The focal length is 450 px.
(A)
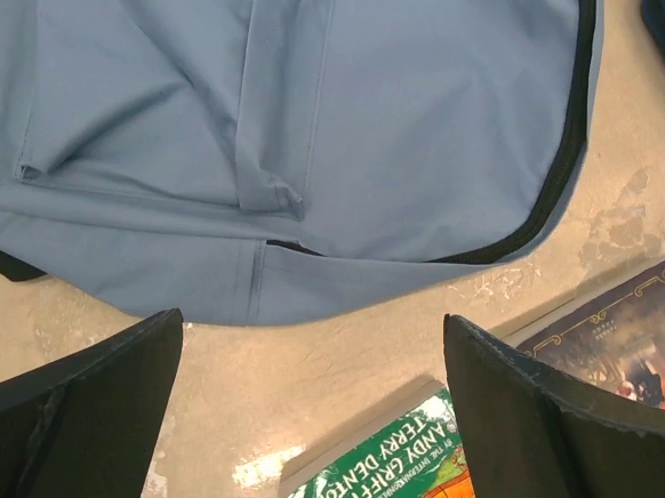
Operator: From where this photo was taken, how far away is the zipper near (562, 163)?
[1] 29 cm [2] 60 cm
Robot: [1]
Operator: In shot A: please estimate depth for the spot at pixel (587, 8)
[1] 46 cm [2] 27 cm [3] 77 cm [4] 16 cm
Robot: [2]
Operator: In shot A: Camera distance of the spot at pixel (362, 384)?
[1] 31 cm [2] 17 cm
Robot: [1]
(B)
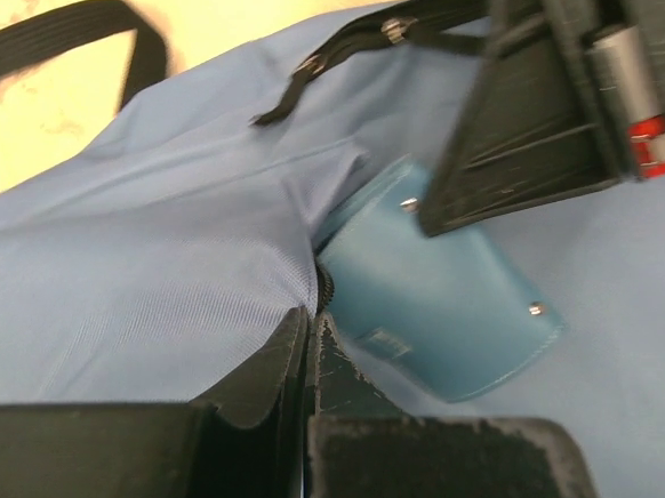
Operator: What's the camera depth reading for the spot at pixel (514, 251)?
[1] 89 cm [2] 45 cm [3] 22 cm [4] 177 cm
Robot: [3]
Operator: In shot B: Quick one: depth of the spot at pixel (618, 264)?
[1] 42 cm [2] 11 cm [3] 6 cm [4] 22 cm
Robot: [4]
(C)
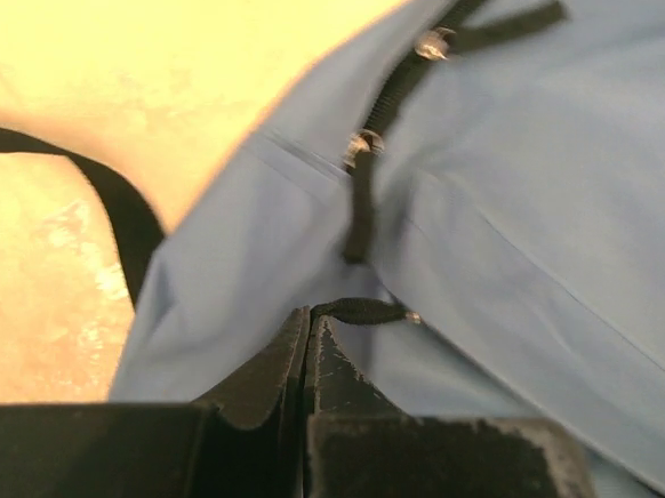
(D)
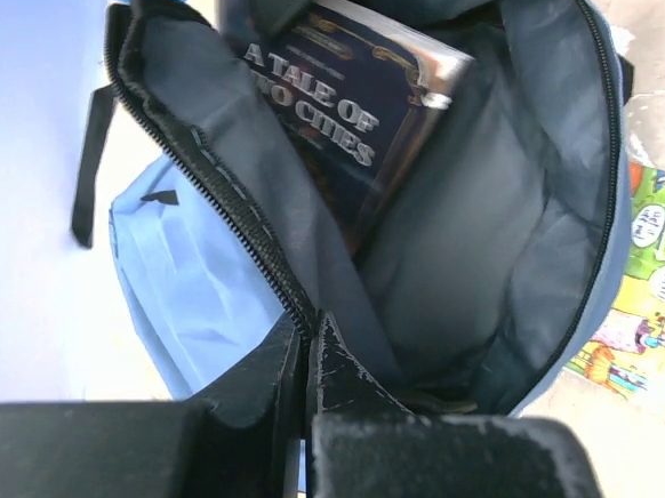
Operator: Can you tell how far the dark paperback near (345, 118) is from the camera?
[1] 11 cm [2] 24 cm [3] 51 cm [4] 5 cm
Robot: [2]
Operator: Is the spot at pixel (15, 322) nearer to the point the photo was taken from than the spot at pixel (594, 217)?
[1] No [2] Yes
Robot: [1]
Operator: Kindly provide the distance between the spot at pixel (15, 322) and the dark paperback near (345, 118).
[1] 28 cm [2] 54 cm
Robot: [2]
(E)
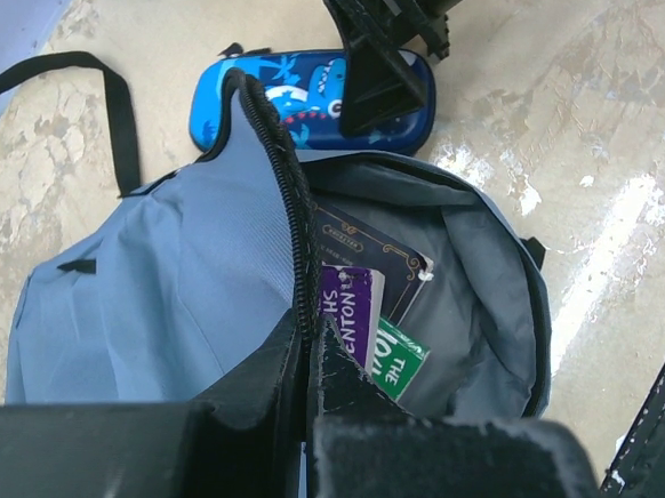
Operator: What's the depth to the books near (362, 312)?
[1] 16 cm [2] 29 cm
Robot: [2]
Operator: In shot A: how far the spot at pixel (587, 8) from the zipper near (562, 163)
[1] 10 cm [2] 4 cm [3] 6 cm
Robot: [1]
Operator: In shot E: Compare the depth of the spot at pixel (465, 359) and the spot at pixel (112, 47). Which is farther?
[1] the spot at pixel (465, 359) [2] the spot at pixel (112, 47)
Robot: [2]
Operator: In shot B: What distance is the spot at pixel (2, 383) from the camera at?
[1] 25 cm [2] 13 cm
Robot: [1]
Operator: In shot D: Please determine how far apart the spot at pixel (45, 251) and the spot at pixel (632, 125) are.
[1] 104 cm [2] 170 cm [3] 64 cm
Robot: [3]
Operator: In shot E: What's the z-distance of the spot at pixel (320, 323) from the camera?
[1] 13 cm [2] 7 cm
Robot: [1]
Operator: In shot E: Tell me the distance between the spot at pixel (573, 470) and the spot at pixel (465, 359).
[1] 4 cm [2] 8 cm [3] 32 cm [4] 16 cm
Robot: [3]
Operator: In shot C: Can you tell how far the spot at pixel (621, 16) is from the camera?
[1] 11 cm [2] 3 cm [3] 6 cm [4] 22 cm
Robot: [4]
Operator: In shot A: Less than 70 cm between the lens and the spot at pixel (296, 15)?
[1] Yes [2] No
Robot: [1]
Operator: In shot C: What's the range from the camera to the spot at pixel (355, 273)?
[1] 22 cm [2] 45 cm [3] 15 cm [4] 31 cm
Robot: [1]
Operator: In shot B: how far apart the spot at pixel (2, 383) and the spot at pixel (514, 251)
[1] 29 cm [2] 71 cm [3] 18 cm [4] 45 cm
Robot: [1]
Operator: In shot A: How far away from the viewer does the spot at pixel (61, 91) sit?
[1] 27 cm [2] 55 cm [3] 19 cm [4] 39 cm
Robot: [1]
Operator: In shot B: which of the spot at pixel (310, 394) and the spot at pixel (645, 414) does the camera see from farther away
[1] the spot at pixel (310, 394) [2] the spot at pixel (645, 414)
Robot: [2]
